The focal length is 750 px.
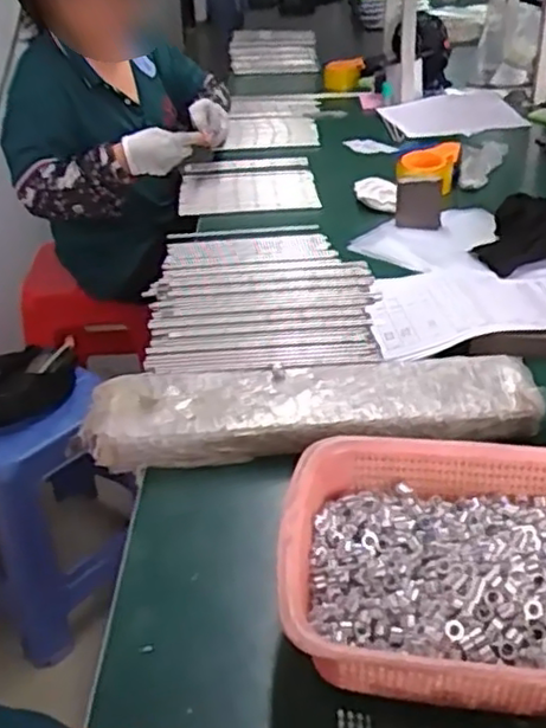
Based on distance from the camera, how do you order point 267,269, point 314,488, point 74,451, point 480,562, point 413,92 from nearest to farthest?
point 480,562
point 314,488
point 267,269
point 74,451
point 413,92

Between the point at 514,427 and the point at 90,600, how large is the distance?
0.89 metres

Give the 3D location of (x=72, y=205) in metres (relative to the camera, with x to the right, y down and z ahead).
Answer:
(-0.333, -0.264, 1.238)

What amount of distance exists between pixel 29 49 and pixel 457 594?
3.626 ft

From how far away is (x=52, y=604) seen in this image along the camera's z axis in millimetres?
1321

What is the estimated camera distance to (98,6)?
123.0 cm

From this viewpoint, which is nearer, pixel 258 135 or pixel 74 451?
pixel 74 451

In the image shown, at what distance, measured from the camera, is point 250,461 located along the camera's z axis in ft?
2.37

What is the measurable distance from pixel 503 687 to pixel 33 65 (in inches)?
45.58

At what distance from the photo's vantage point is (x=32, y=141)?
4.263 feet

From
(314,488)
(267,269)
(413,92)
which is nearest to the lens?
(314,488)

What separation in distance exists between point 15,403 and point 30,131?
469mm

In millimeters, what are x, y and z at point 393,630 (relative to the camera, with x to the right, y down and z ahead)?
(84, 186, 531)

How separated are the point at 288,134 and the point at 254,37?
62.9 centimetres

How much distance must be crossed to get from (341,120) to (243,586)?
122.4 centimetres

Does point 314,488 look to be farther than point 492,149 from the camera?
No

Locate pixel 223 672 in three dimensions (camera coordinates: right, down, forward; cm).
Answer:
(-3.5, 21.7, 53.7)

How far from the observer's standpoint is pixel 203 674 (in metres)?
0.54

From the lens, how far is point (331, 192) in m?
1.28

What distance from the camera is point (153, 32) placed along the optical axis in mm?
1328

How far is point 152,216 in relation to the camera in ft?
4.70

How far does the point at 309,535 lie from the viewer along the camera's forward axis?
1.918 ft

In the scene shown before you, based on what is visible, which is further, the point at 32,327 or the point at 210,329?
the point at 32,327
